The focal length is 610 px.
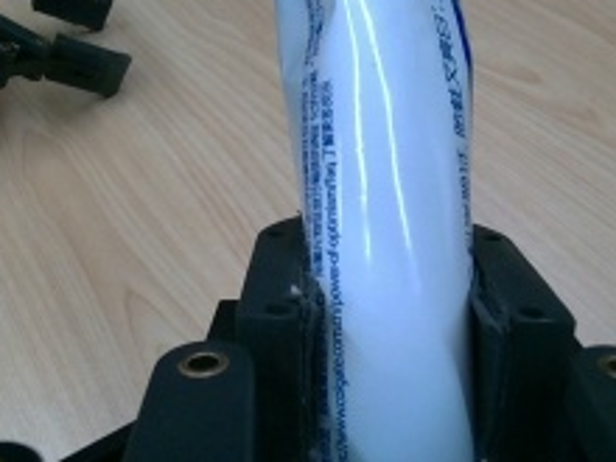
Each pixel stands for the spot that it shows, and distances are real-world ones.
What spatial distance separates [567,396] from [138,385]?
0.618ft

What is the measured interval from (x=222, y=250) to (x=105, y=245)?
54mm

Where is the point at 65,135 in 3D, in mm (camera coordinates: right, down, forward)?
(-126, -49, 322)

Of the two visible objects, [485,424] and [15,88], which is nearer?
[485,424]

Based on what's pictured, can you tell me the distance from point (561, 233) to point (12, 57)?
0.828ft

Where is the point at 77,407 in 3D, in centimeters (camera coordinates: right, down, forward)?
(-8.7, 6.6, 22.8)

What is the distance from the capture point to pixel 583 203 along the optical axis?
0.26 metres

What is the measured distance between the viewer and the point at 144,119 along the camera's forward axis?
321 mm

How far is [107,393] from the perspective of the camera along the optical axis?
0.756 feet

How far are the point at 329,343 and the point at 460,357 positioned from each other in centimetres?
1.8

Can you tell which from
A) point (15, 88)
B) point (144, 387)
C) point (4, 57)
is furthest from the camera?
point (15, 88)

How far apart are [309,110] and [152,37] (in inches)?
11.97

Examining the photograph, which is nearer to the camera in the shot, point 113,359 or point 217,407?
point 217,407

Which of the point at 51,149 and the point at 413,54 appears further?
the point at 51,149

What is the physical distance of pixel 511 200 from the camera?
262 millimetres

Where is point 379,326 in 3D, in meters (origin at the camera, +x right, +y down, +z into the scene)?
(0.010, 0.013, 0.082)

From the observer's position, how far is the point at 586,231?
249 mm

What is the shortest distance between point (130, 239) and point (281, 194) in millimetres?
70

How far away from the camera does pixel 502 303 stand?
0.08 metres

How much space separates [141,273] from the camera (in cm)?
26.2

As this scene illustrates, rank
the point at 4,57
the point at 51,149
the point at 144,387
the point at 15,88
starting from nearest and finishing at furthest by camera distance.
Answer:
the point at 144,387
the point at 4,57
the point at 51,149
the point at 15,88

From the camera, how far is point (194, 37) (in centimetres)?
36.0

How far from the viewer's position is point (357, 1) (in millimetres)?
90
